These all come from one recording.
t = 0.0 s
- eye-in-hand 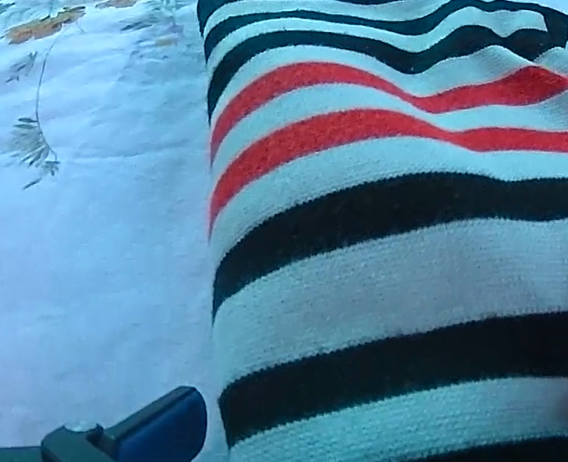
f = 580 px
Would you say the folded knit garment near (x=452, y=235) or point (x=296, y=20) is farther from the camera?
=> point (x=296, y=20)
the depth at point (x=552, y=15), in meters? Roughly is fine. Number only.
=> 0.26
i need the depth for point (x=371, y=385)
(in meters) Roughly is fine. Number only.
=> 0.14
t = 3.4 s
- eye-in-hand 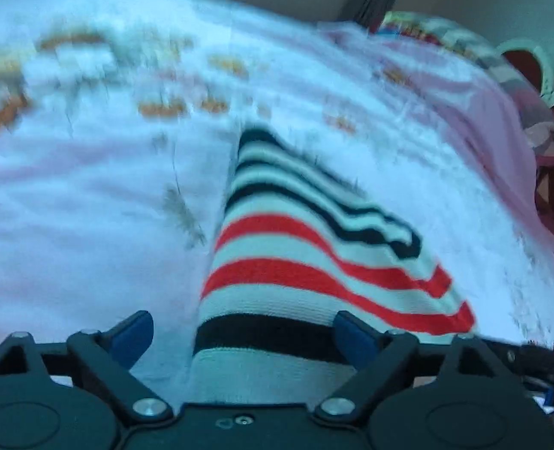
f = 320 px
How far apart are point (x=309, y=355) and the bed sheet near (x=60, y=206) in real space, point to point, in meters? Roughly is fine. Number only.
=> 0.20
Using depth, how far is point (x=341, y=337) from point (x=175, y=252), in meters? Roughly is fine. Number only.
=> 0.13
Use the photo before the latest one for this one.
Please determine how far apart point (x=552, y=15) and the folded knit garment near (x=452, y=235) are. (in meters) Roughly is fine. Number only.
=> 0.18
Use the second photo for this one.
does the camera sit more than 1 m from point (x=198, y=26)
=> no
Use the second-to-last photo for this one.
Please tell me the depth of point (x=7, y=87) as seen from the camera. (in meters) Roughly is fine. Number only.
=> 0.32
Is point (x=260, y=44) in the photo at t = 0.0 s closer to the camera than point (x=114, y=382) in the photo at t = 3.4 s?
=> no
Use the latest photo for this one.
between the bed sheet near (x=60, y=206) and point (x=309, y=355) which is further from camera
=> bed sheet near (x=60, y=206)
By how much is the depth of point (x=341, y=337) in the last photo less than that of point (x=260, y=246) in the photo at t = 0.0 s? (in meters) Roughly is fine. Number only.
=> 0.03
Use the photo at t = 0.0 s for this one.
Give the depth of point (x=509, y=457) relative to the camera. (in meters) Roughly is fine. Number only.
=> 0.12
